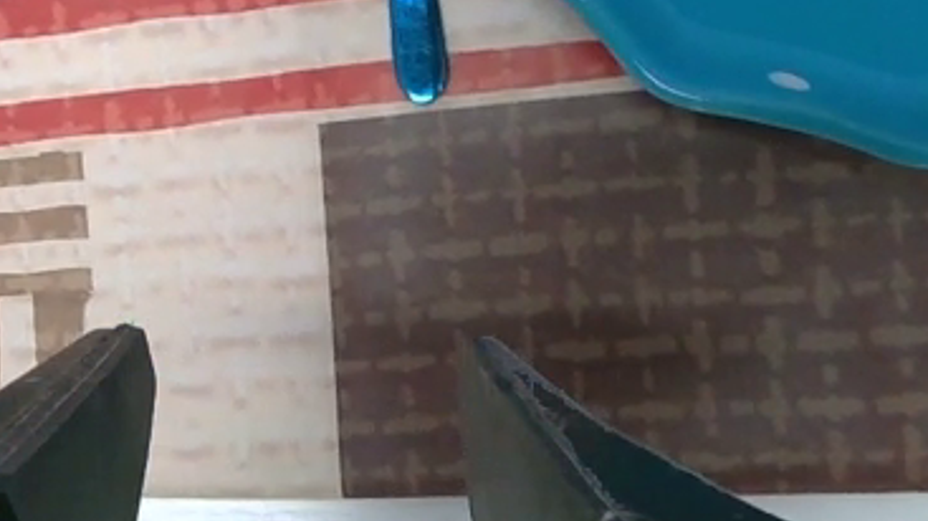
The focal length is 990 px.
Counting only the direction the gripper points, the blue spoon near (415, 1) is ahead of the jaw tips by 0.093 m.
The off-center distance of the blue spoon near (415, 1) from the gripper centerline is 0.024 m right.
